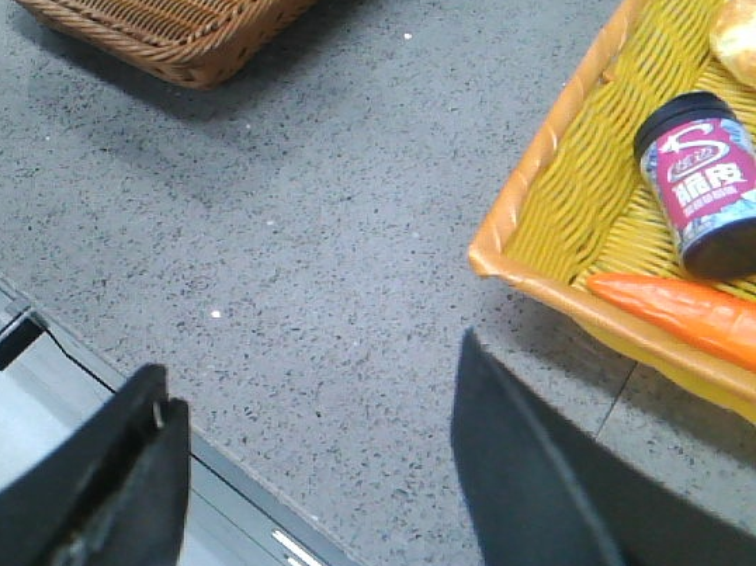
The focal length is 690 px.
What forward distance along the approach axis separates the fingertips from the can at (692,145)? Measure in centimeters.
That'd be 21.7 centimeters.
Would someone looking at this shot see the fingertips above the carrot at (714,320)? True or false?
False.
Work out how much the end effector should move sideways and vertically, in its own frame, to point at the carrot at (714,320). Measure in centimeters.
The gripper should go 16.4 centimeters right and 6.8 centimeters down.
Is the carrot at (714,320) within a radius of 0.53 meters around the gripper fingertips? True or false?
True.
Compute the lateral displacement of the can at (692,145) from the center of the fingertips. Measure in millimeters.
Best guess: 175 millimeters right.
